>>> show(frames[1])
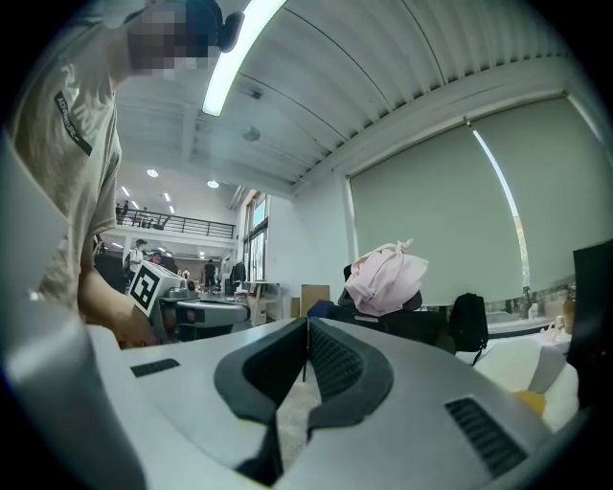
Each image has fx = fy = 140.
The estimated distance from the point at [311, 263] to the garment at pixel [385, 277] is 1.91m.
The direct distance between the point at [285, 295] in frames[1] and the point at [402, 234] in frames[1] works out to 2.30m.
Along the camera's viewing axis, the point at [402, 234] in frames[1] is 1.44m out.
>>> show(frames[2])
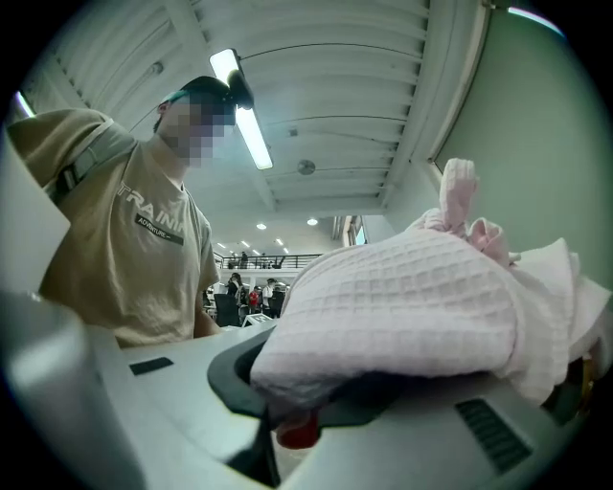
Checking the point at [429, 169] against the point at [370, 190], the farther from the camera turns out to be the point at [370, 190].
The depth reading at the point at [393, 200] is 2.04m.
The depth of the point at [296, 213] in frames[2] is 2.47m.
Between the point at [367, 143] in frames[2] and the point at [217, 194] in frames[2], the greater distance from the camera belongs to the point at [217, 194] in frames[2].
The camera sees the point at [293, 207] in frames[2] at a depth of 2.50m.
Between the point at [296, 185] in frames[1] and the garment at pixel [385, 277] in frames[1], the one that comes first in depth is the garment at pixel [385, 277] in frames[1].
